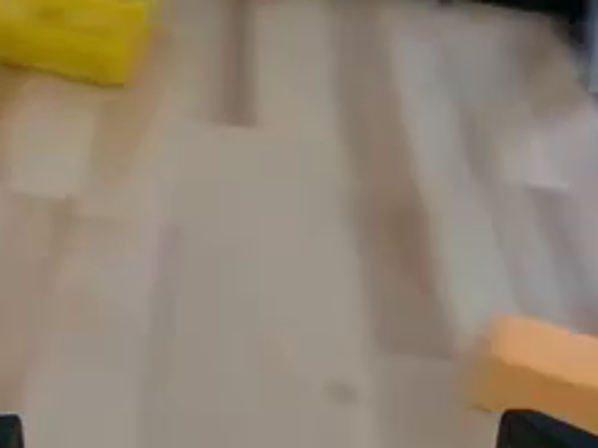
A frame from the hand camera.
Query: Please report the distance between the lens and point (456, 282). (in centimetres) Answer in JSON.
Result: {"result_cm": 38.6}
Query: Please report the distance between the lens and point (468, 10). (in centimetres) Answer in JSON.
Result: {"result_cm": 63.3}
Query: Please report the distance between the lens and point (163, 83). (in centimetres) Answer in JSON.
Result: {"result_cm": 46.1}
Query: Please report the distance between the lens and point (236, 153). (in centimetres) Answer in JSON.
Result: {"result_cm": 42.4}
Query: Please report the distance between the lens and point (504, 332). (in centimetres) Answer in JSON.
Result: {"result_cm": 32.2}
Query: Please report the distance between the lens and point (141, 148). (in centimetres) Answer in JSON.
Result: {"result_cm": 40.9}
